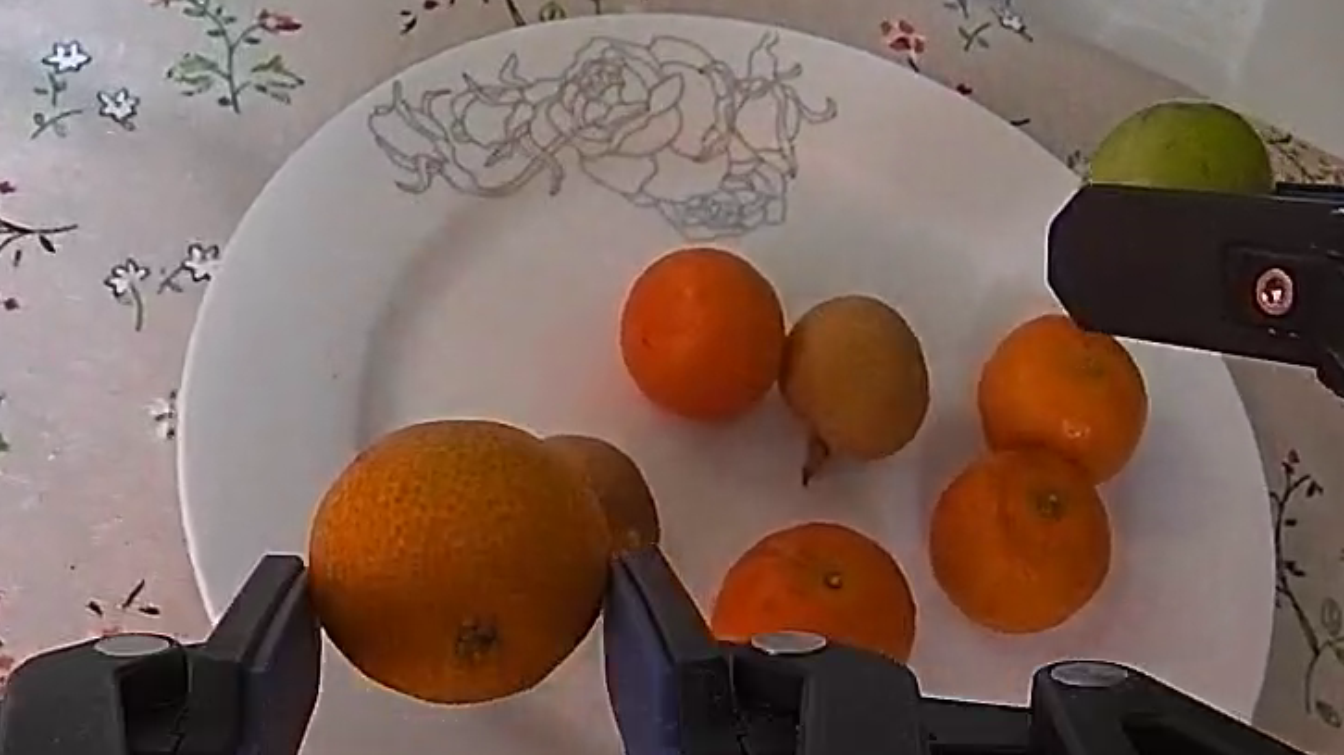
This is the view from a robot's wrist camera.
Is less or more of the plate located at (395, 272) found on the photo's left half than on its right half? More
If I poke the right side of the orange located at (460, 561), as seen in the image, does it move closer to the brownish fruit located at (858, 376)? No
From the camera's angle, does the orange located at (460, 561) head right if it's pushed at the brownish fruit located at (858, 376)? Yes
